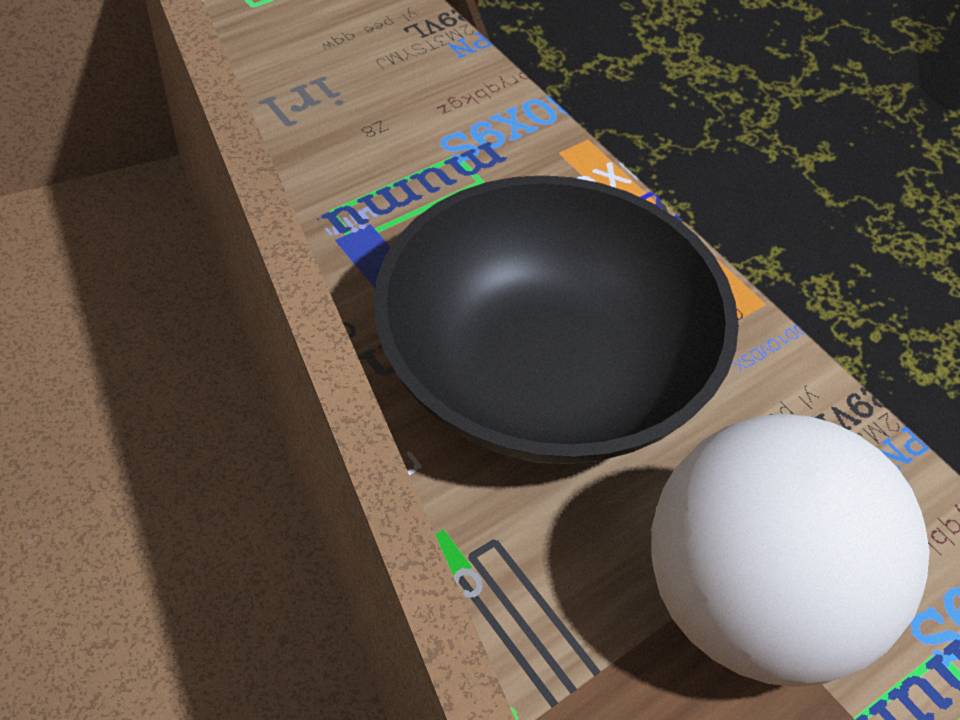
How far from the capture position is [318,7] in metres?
0.37

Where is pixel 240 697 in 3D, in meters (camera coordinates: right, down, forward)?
(-0.048, 0.067, 0.226)

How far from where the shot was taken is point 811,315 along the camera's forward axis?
1.42 m

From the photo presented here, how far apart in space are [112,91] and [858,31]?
169.7 centimetres

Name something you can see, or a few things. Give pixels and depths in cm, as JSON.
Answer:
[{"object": "ball", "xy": [789, 550], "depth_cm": 19.9}]

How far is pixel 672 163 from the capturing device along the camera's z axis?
1573 millimetres

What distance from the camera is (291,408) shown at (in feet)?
0.75

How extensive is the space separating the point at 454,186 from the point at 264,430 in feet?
0.32

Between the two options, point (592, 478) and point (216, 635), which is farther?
point (592, 478)

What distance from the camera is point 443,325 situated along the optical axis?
0.28 m

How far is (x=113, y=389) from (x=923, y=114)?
1.62 metres

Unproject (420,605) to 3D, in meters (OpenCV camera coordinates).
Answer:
(-0.009, 0.035, 0.162)

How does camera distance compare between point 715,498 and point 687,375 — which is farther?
point 687,375

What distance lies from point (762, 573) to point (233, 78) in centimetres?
14.1

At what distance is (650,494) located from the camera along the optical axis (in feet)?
0.86

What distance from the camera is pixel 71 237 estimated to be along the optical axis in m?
0.30

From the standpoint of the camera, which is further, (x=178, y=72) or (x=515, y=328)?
(x=515, y=328)

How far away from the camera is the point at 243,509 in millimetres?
251
